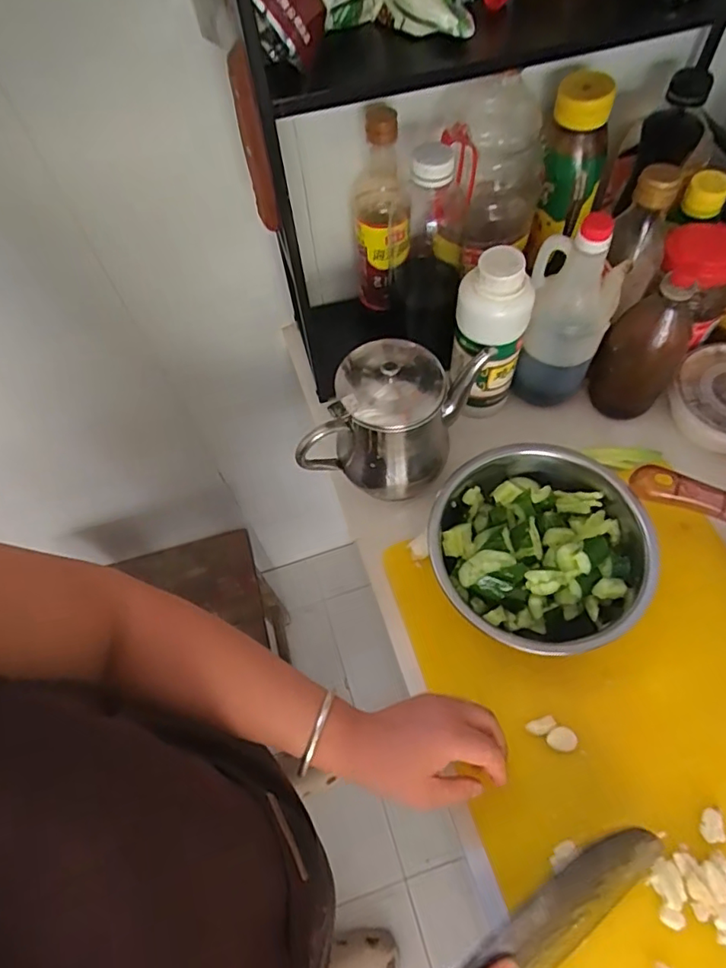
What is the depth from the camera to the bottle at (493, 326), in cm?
59.2
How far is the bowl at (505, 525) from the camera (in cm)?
53.7
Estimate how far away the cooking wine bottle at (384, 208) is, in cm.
61.9
